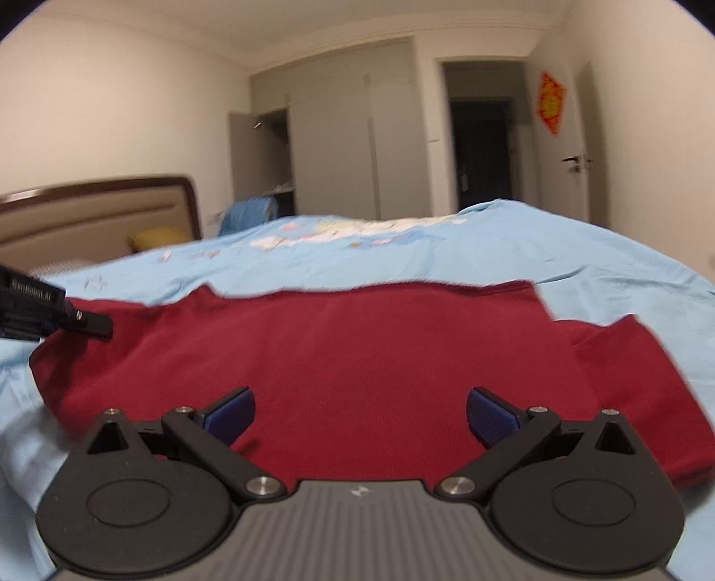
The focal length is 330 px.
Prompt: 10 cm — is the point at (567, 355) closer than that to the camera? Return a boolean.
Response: False

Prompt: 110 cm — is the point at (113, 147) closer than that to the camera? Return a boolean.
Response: False

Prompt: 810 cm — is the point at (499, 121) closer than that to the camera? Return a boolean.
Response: True

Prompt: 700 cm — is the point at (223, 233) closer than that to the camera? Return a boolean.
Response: True

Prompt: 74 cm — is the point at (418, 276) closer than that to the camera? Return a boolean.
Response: True

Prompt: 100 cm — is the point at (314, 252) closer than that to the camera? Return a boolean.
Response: True

